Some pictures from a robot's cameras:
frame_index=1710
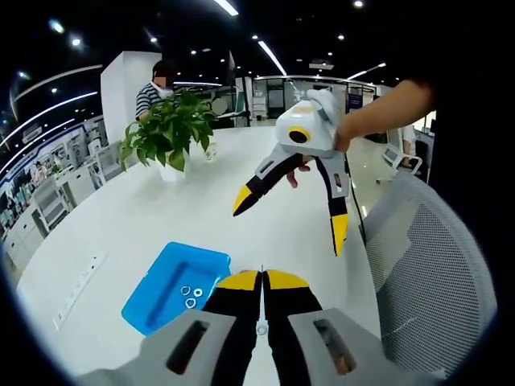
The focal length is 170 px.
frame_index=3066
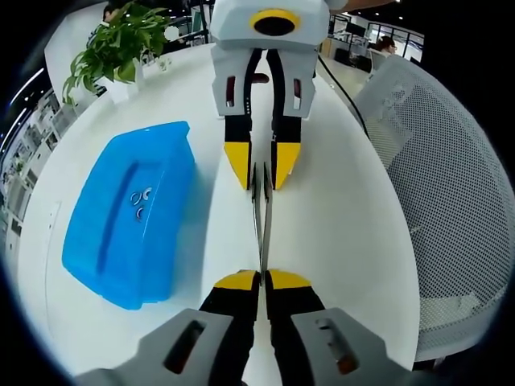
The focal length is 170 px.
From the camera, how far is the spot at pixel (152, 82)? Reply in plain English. The spot at pixel (152, 82) sits about 40.7 cm away.
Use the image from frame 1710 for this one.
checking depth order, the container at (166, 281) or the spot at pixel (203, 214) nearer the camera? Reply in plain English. the container at (166, 281)
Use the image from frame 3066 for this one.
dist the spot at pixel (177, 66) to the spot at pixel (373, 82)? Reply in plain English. Just about 69.5 cm.
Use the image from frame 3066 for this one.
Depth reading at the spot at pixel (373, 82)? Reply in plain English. 20.8 cm.
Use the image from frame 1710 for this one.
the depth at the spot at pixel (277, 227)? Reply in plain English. The camera is 36.1 cm from the spot at pixel (277, 227).
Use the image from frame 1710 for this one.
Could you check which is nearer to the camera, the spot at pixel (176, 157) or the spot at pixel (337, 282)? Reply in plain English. The spot at pixel (337, 282).
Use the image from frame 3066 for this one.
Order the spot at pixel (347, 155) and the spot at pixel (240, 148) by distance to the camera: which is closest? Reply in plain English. Looks like the spot at pixel (240, 148).
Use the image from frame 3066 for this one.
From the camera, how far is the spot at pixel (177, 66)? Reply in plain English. 49.4 cm from the camera.
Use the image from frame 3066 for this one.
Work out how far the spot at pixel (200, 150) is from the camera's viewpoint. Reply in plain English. It's about 19.7 cm away.
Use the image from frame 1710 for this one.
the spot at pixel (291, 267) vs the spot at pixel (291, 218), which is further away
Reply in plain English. Looks like the spot at pixel (291, 218).
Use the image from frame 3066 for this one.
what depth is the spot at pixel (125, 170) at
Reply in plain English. It's roughly 17.1 cm from the lens.
